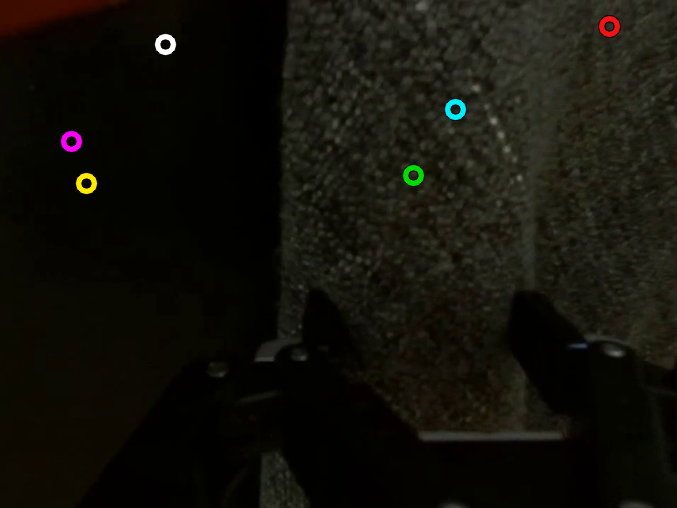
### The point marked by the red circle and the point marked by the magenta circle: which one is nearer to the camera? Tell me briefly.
I'd say the point marked by the magenta circle.

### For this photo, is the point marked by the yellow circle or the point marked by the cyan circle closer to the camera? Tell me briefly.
The point marked by the cyan circle is in front.

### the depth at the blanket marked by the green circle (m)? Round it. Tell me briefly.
It's roughly 0.13 m from the lens.

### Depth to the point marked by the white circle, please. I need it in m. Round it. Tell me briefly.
0.15 m or so.

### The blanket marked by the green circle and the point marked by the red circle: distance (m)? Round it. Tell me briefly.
My estimate is 0.11 m.

